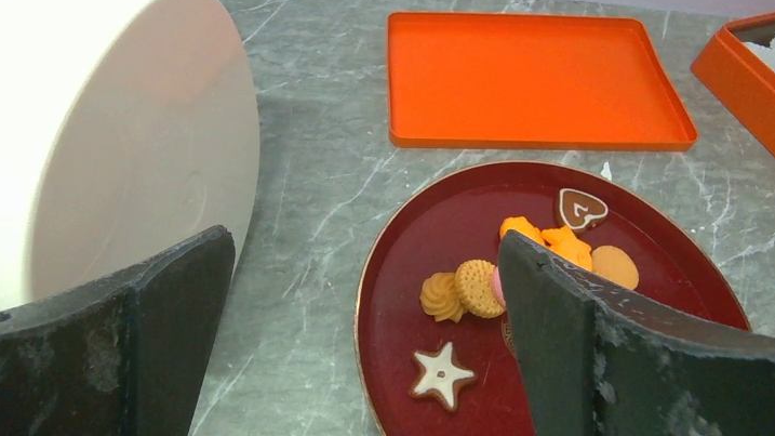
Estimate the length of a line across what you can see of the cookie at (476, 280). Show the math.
Real size ≈ 4.5 cm
Edge pixels: (473, 260), (484, 317)
Size in the image = √((484 − 473)² + (317 − 260)²) = 58 px
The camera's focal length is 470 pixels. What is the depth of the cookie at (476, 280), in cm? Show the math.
Depth = focal length × real size ÷ size in the image = 470 × 4.5 ÷ 58 = 36.5 cm
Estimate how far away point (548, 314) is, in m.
0.10
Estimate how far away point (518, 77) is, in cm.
53.4
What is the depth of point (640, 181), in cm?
45.8
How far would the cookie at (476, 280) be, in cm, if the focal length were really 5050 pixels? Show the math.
Depth = focal length × real size ÷ size in the image = 5050 × 4.5 ÷ 58 = 391.8 cm
